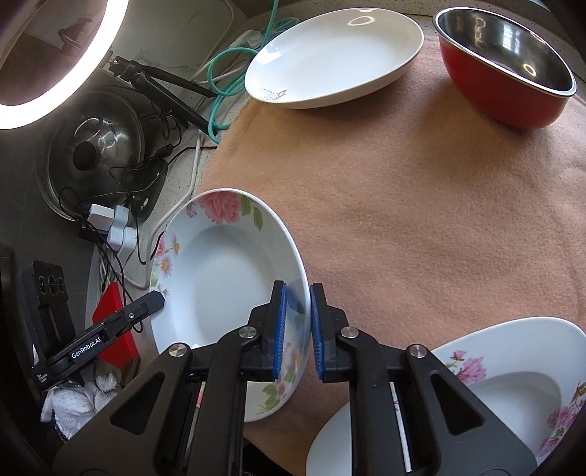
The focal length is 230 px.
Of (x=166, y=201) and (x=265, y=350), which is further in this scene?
(x=166, y=201)

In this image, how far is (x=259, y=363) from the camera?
66 mm

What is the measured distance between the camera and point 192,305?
7.38 inches

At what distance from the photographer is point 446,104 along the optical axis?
11.7 centimetres

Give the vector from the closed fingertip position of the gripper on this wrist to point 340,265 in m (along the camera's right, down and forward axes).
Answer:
(0.027, -0.016, 0.007)

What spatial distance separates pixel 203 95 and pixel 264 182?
11.03 inches

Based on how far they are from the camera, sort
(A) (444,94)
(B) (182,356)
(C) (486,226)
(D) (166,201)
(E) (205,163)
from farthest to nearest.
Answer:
(D) (166,201)
(E) (205,163)
(A) (444,94)
(C) (486,226)
(B) (182,356)

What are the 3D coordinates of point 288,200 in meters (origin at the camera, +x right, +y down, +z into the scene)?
(-0.005, -0.023, 0.166)

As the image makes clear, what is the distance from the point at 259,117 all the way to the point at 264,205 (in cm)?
11.8

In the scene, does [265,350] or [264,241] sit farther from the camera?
[264,241]

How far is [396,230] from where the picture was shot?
12.4 cm

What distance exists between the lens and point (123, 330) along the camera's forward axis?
14.0 centimetres

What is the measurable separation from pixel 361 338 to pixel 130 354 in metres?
0.438

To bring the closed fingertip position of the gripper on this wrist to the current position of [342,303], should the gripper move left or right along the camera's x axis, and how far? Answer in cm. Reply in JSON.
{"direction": "right", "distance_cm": 2.8}

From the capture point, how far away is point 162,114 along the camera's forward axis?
0.273 metres

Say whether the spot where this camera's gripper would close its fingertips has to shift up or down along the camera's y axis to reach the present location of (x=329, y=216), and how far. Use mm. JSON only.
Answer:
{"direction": "up", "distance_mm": 46}

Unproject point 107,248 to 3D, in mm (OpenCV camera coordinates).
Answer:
(-381, 34, 342)

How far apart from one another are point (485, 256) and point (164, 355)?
0.157 metres

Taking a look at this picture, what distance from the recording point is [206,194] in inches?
6.60

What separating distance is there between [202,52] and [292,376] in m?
0.523

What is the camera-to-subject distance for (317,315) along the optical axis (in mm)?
93

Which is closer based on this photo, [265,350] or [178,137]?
[265,350]

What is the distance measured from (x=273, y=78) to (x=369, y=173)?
5.92 inches

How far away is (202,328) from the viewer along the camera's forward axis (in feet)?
0.583

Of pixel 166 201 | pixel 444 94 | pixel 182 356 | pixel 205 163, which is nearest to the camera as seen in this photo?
pixel 182 356

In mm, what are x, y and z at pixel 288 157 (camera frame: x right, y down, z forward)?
(-5, -60, 175)

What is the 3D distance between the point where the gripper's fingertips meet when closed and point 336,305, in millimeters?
26
